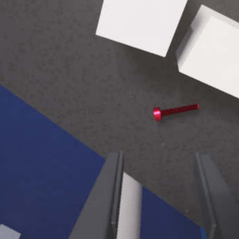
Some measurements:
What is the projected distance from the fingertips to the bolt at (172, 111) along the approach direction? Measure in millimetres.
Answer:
40 millimetres
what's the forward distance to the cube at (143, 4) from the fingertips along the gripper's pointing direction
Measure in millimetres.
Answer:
14 millimetres
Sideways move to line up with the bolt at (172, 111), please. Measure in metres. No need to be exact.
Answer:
right by 0.01 metres
